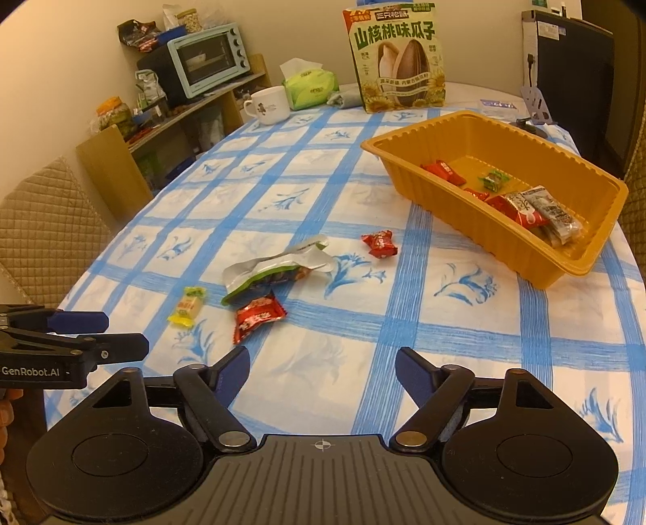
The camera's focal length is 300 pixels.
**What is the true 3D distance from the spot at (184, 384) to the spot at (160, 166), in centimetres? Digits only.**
151.1

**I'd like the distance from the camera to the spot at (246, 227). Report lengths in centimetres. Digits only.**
37.4

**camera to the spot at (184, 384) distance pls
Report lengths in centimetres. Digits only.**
7.8

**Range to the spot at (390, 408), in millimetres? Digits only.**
195

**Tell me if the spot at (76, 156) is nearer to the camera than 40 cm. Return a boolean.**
false

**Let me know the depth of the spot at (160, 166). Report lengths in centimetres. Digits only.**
125.5

